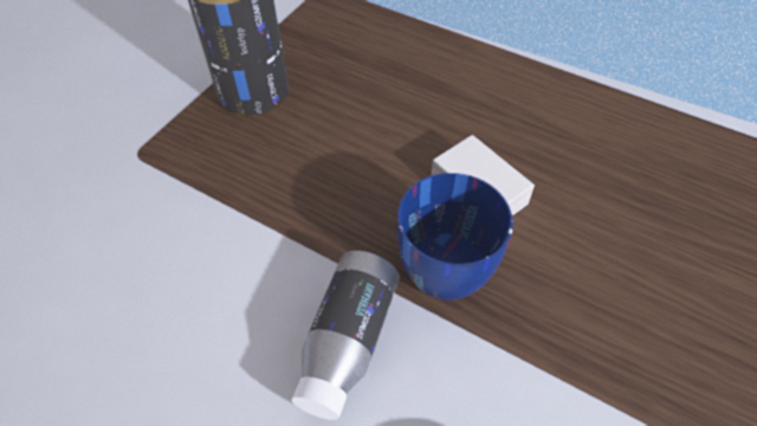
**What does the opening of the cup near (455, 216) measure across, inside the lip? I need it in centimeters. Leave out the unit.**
7

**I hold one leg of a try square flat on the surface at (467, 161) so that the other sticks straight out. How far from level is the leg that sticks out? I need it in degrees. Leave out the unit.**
90

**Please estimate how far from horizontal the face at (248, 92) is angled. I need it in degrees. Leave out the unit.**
90

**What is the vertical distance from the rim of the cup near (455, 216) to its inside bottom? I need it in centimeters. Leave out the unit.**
6

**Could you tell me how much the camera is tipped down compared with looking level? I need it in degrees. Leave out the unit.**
54

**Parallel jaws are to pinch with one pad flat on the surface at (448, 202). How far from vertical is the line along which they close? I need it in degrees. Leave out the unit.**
84

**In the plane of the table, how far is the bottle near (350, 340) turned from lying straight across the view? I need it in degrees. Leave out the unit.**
72

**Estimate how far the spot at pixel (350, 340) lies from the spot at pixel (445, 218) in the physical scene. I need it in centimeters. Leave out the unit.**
13

